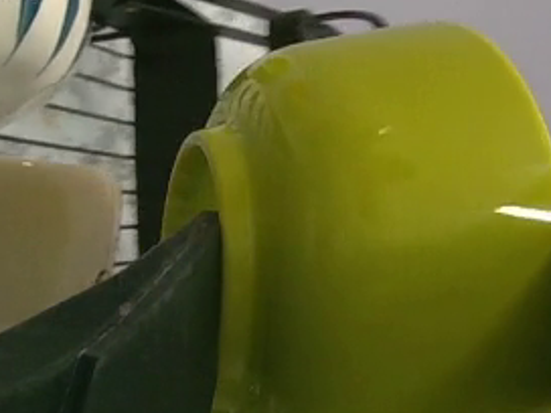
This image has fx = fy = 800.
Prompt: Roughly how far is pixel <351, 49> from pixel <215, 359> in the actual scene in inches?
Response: 2.5

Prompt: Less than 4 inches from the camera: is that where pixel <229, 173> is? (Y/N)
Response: N

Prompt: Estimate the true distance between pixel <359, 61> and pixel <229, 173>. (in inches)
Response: 1.3

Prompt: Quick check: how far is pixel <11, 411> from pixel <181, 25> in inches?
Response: 13.5

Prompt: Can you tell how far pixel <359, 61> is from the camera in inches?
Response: 5.9

